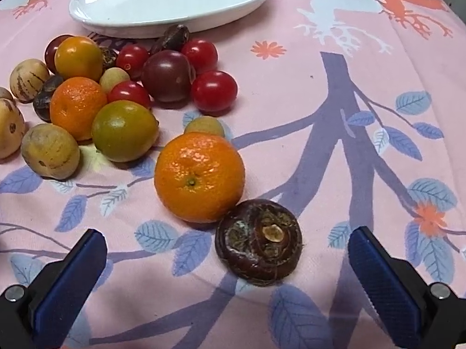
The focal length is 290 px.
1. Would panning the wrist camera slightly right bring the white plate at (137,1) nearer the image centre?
no
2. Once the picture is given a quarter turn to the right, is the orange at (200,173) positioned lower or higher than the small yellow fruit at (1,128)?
lower
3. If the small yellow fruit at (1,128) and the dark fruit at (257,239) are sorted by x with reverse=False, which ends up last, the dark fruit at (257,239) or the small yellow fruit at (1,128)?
the dark fruit
